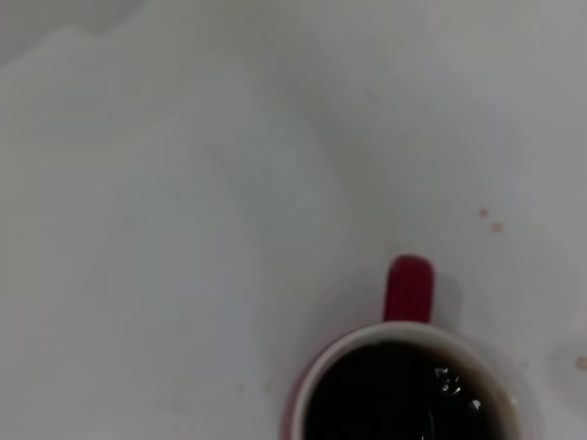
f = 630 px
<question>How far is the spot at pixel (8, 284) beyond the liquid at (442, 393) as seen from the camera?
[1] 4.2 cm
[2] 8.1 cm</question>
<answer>2</answer>
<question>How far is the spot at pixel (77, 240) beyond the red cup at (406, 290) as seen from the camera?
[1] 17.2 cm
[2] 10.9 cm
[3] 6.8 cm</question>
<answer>3</answer>
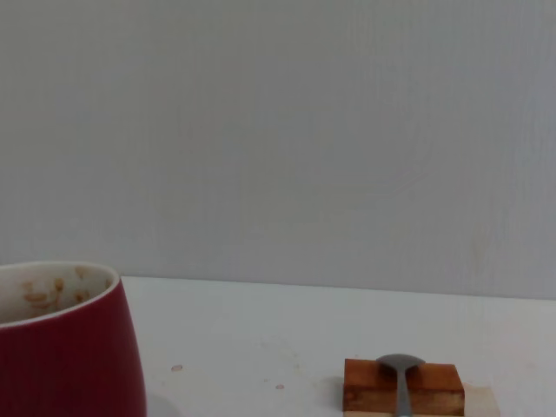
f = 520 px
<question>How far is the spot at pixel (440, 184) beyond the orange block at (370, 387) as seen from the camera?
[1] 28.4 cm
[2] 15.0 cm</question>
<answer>2</answer>
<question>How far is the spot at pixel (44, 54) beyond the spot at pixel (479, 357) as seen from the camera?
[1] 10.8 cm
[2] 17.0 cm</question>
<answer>1</answer>
